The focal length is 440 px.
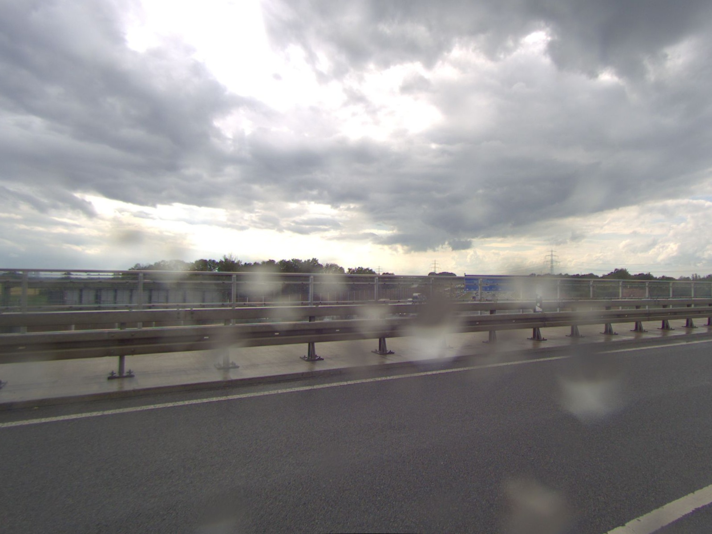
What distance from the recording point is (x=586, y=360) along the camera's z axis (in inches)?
286

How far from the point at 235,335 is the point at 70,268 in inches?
168

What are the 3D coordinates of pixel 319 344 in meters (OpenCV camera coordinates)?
(-0.66, 1.36, 8.03)

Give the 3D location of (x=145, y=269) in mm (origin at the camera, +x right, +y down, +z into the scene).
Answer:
(-4172, 42, 8886)

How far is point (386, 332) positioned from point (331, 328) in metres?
1.01

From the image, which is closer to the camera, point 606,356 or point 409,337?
point 606,356

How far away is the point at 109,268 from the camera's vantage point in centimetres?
856

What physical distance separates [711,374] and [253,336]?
22.4 ft

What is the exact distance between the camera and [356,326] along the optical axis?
7181mm

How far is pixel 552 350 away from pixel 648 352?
1.82 metres

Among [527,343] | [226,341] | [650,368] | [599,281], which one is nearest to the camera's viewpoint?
[226,341]

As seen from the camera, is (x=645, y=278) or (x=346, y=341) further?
(x=645, y=278)

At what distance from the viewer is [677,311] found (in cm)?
1195

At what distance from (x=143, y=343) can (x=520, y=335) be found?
24.2 feet

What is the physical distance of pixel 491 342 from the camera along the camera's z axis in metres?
8.59

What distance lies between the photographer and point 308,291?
34.3 feet

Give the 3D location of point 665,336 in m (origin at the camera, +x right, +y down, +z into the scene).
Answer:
(7.59, 1.62, 10.40)

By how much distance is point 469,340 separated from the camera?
870 cm

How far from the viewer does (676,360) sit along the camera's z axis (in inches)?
295

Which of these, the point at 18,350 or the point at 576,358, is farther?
the point at 576,358

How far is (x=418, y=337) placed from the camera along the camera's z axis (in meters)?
8.80

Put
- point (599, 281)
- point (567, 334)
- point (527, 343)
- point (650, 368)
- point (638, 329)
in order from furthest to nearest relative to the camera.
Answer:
1. point (599, 281)
2. point (638, 329)
3. point (567, 334)
4. point (527, 343)
5. point (650, 368)

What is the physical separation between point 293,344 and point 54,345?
3.71 m
